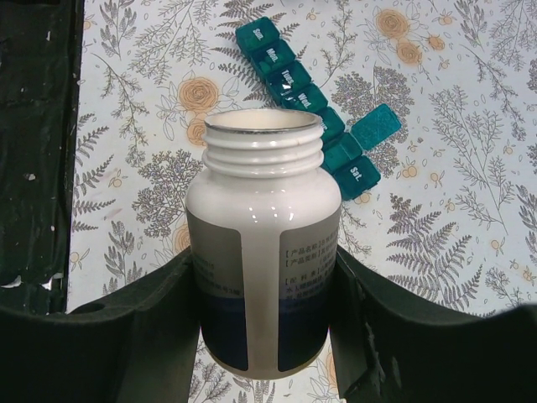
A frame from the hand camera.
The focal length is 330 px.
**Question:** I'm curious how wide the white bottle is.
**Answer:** ~4.6 cm

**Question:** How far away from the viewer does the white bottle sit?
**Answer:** ~8.8 cm

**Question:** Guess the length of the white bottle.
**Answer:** ~9.1 cm

